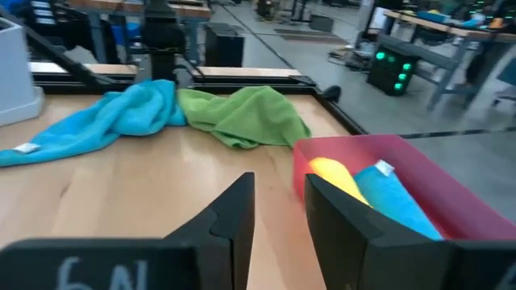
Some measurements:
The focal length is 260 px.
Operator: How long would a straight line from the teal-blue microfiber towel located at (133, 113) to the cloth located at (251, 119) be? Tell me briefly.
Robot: My estimate is 201 millimetres.
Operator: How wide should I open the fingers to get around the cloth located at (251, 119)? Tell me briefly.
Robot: Around 112 millimetres across.
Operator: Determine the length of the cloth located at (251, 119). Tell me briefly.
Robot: It's about 195 millimetres long.
